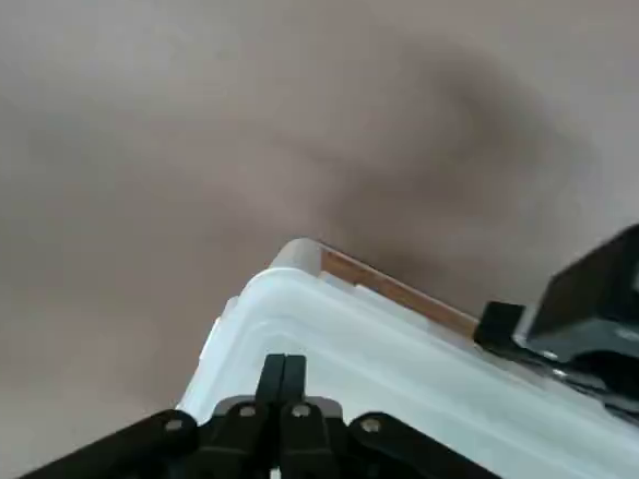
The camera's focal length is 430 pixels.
The scene depth at the surface at 460,313 is 292 mm.
Relative to the camera, the surface at 497,157 sits at a depth of 276 mm.
Of the surface at 412,191 and the surface at 269,369, the one sitting further away is the surface at 412,191.
Looking through the camera, the surface at 239,243 is about 291 mm away.
The distance of the surface at 239,243 from the surface at 497,157 is about 180 mm.
